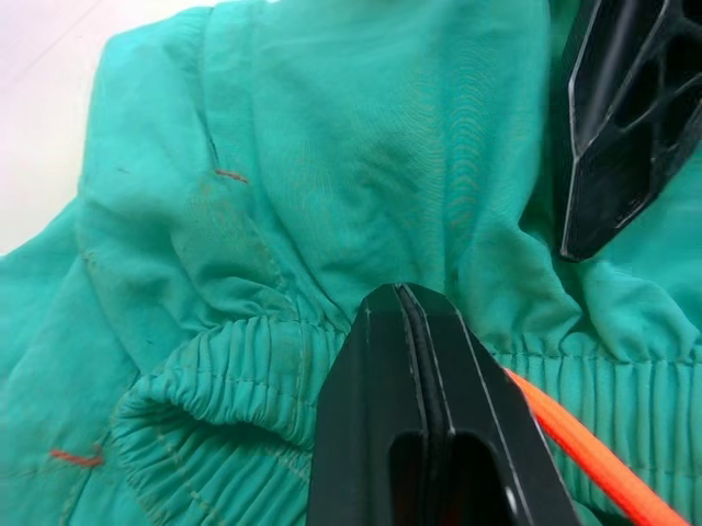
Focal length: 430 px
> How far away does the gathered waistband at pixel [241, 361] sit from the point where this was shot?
88 millimetres
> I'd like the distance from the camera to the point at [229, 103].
112 millimetres
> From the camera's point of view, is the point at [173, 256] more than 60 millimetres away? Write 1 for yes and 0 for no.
1
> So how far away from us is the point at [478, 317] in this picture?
93 millimetres
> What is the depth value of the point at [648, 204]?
83 millimetres
